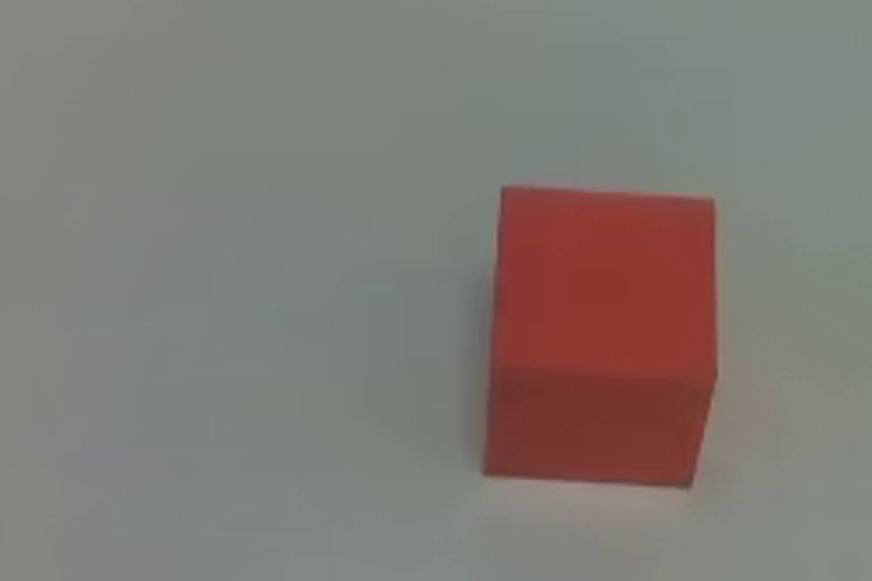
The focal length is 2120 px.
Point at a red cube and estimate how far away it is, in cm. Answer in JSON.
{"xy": [604, 309], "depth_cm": 37.5}
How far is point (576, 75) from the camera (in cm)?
45.9
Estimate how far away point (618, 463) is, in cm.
39.6
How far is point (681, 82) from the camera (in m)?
0.462
